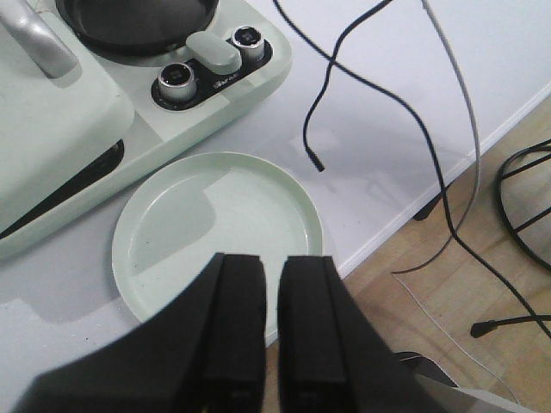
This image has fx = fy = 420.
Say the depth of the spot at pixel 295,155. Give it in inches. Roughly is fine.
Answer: 18
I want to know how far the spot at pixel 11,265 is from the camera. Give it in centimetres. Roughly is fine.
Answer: 37
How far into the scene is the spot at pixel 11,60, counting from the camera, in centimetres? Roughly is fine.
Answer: 32
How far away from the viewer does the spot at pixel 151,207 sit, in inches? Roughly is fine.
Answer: 16
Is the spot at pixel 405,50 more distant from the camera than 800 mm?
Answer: Nope
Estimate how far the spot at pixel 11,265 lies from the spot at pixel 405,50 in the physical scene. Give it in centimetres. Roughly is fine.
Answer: 49
